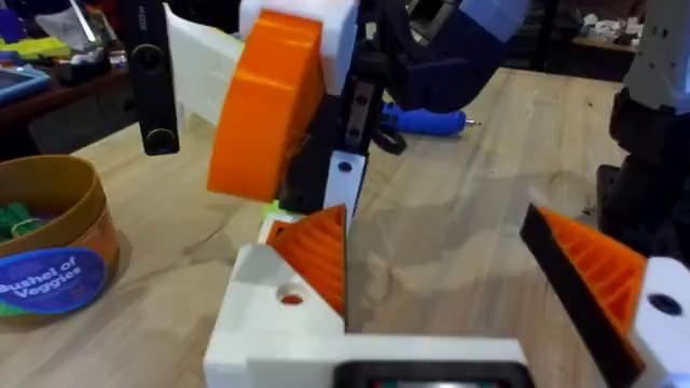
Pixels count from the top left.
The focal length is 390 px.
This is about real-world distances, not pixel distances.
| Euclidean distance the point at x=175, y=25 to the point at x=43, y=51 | 128 cm |
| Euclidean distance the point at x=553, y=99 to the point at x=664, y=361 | 74 cm |
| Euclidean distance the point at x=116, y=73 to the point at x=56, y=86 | 16 cm |
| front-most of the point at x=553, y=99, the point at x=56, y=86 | the point at x=553, y=99 |
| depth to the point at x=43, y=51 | 119 cm |
